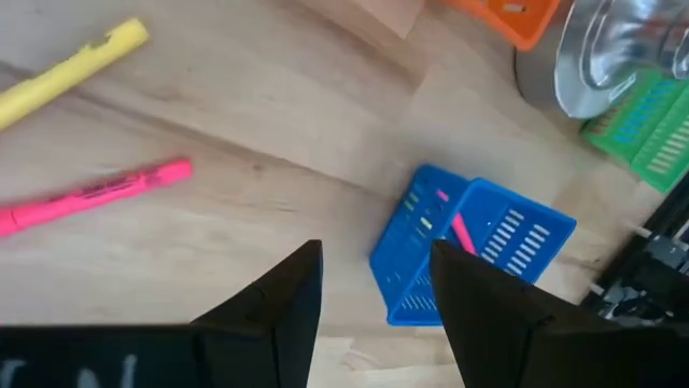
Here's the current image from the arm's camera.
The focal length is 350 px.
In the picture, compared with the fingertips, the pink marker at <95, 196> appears higher.
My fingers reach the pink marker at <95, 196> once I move 12.9 cm left, 0.0 cm up and 5.6 cm forward.
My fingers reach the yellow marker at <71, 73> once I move 11.9 cm left, 5.5 cm up and 4.8 cm forward.
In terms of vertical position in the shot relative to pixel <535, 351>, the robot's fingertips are further up.
